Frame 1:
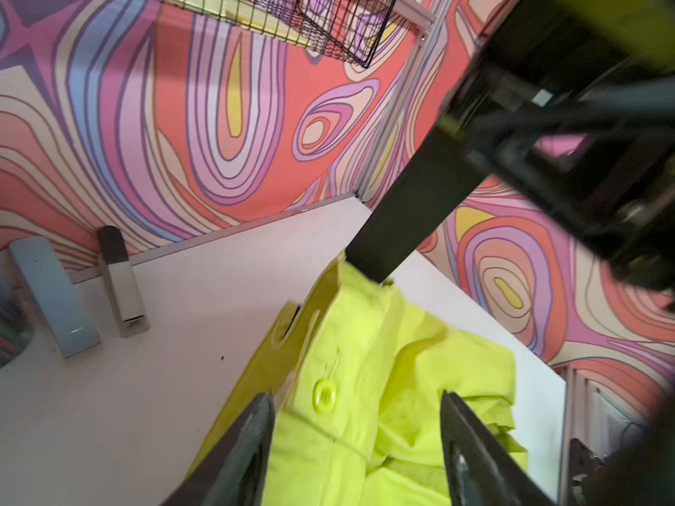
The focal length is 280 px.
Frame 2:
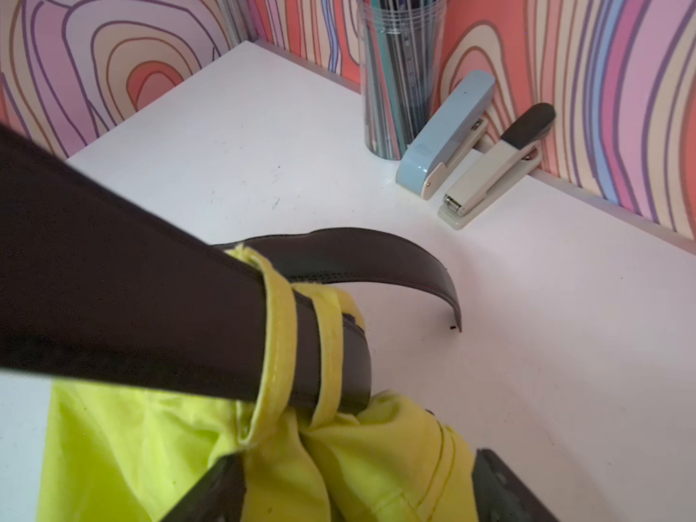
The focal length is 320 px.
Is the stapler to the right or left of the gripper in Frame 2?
right
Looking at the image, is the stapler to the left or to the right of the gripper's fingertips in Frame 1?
left
